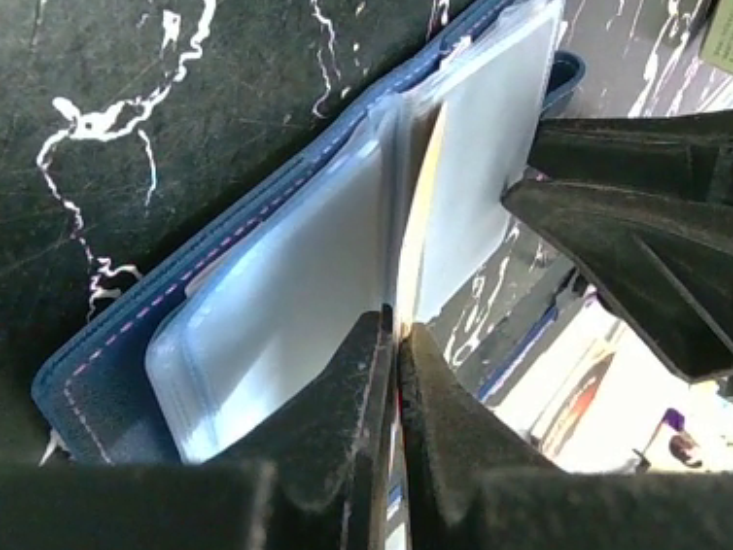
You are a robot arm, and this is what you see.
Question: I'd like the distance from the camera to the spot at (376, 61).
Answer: Close to 0.146 metres.

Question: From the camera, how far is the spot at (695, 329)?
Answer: Its depth is about 0.220 metres.

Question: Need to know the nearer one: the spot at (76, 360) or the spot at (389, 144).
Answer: That's the spot at (76, 360).

